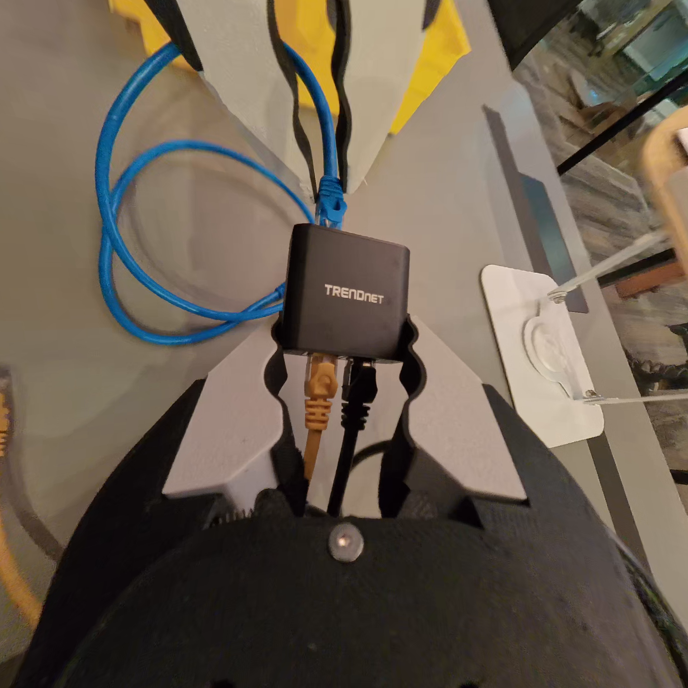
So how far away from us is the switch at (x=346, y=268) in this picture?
Maybe 117 millimeters.
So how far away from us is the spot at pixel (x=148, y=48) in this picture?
Maybe 239 millimeters.
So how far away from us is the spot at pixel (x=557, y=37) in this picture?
Maybe 3427 millimeters.
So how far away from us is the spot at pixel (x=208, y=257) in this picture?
Maybe 222 millimeters.
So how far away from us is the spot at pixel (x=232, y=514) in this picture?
Maybe 65 millimeters.
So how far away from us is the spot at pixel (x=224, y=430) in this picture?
Maybe 74 millimeters.
